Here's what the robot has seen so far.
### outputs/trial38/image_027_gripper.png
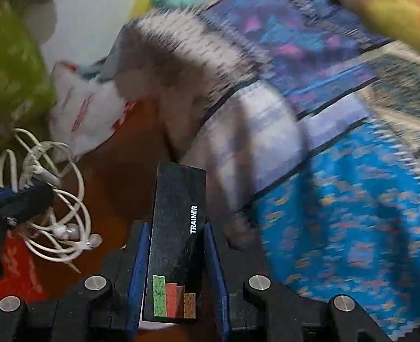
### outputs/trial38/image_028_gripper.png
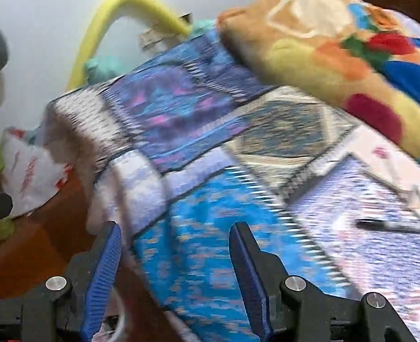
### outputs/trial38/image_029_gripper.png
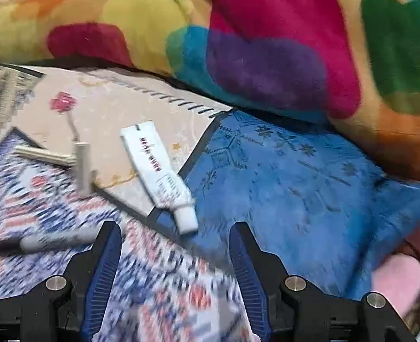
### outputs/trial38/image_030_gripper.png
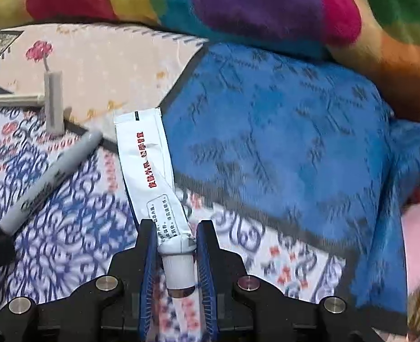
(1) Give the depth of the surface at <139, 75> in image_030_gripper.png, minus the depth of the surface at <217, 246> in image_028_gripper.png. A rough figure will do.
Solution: -7 inches.
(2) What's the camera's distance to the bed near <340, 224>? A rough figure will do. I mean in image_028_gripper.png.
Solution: About 14 inches.
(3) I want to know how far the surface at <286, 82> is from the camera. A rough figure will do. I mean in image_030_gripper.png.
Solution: About 7 inches.
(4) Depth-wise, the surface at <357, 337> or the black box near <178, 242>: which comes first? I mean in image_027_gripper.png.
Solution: The surface at <357, 337>.
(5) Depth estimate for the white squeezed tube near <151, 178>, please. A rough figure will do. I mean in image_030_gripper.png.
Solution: About 6 inches.
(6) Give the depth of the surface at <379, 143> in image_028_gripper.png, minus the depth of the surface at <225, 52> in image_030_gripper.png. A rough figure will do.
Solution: 10 inches.
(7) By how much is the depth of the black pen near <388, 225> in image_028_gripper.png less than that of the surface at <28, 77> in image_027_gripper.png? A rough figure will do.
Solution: 5 inches.
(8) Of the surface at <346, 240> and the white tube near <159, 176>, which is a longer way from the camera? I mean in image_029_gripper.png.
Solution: The white tube near <159, 176>.
